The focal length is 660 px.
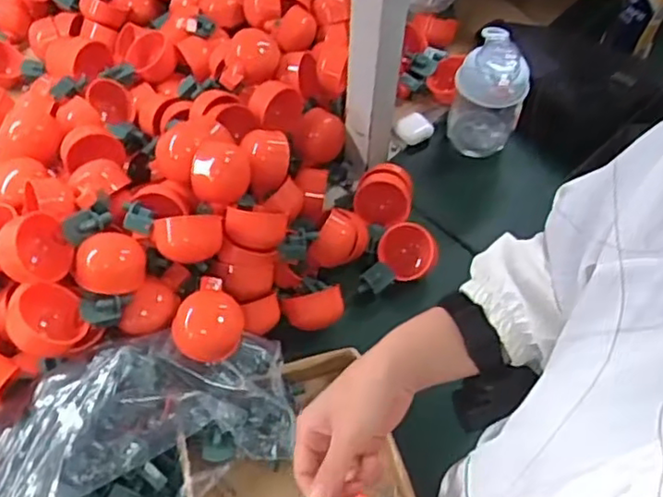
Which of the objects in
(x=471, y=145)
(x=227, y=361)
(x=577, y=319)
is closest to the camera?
(x=577, y=319)

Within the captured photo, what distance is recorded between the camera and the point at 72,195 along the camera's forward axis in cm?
63.8

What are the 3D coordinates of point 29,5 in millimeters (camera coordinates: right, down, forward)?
(-408, -328, 886)

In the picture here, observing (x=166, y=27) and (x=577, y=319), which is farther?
(x=166, y=27)

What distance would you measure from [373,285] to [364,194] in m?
0.10

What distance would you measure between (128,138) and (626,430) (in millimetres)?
626

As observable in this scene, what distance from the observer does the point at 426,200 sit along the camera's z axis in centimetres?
81.1

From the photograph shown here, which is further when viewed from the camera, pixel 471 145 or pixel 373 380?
pixel 471 145

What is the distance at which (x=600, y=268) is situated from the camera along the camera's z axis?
37.0cm

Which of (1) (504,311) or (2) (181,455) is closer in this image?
(1) (504,311)

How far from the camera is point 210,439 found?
0.61 meters

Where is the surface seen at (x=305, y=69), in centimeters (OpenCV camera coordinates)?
(-3.2, -21.6, 79.4)

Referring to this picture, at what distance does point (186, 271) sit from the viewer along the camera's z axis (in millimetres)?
641

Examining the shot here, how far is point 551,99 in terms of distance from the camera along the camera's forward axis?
80.9 centimetres

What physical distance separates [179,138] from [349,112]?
0.642 ft

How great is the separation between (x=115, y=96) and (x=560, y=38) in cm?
57.3

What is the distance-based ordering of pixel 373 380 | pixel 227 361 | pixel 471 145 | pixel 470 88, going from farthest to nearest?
pixel 471 145 > pixel 470 88 > pixel 227 361 > pixel 373 380

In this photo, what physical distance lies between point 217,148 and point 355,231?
0.564 feet

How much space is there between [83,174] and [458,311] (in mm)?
406

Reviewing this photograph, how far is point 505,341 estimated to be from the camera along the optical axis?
49.5 cm

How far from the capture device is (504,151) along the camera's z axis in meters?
0.82

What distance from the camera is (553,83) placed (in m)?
0.85

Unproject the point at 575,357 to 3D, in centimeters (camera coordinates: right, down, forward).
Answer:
(13.8, 6.1, 37.1)
